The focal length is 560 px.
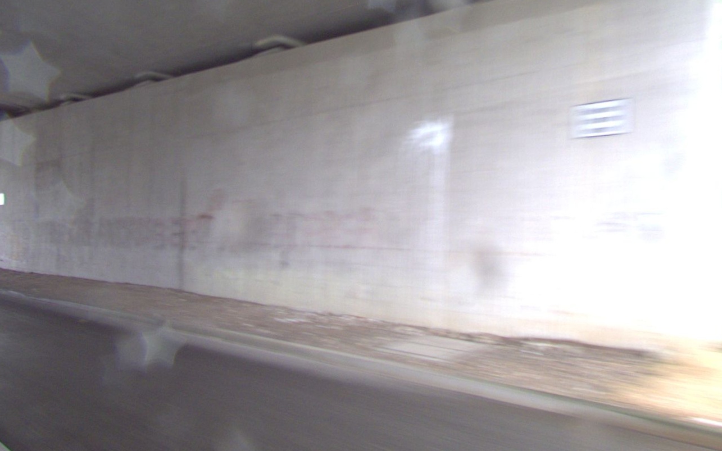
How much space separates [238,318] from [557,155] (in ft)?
19.2

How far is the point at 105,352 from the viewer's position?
658 inches

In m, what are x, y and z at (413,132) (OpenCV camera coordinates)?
(0.85, -1.44, 8.86)

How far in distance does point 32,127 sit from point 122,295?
11.1 m

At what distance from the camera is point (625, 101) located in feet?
21.9

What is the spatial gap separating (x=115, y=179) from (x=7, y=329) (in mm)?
7510

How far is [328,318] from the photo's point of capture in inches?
379

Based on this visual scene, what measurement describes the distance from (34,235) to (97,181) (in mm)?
5657

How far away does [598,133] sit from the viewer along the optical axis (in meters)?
6.86

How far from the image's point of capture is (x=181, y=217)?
13740 mm

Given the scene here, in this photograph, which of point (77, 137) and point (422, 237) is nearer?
point (422, 237)

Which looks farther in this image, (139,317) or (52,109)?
(52,109)

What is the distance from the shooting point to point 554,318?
7157 millimetres

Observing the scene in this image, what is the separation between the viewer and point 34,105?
2159 cm

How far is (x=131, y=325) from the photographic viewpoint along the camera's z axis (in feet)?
32.0

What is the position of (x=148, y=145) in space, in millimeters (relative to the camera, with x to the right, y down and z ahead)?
(-5606, -2039, 15040)

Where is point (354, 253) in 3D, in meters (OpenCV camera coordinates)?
(-0.10, 0.47, 9.66)

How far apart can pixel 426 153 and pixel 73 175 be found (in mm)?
14053

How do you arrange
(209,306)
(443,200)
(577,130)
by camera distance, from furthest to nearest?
(209,306) > (443,200) > (577,130)

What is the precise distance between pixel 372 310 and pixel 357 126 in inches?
121

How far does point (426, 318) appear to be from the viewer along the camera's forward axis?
8559mm

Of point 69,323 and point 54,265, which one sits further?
point 54,265

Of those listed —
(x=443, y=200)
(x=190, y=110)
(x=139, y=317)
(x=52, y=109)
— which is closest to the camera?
(x=443, y=200)
